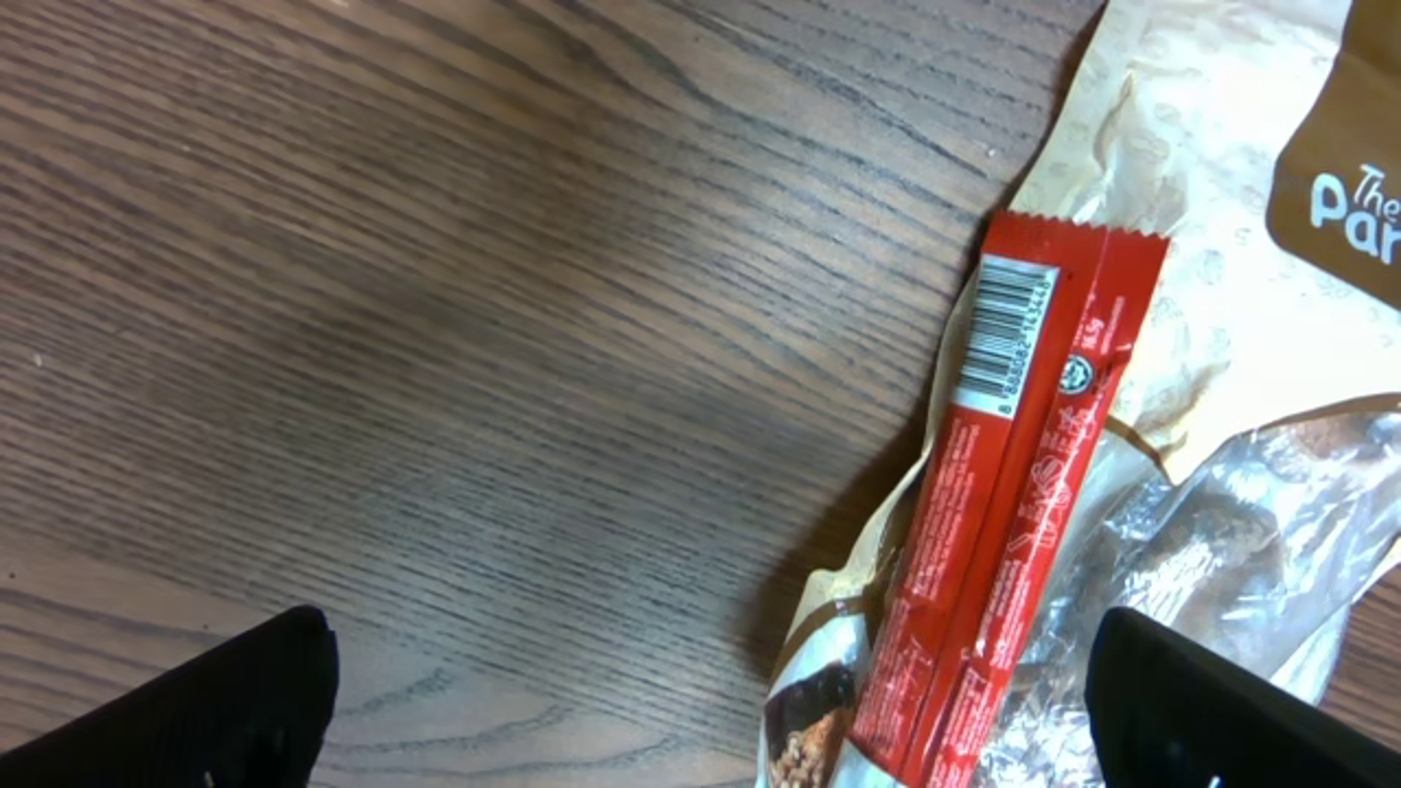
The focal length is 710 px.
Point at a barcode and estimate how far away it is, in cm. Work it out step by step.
Location: (1014, 283)
Opposite edges: (984, 410), (1021, 261)
Span in the image = sqrt((1021 - 984)^2 + (410 - 261)^2) = 154 px
Real span ≈ 3.2 cm
Depth = focal length * real span / span in the image = 710 * 3.2 / 154 = 14.8 cm
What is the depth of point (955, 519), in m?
0.153
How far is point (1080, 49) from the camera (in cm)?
14.9
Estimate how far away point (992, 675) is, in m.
0.149
